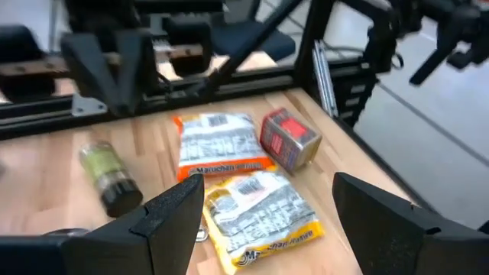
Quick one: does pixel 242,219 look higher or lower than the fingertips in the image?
lower

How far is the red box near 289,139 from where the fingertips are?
9.8 in

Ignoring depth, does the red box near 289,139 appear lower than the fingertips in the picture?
no

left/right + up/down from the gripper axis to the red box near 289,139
1.9 in right, 2.5 in down

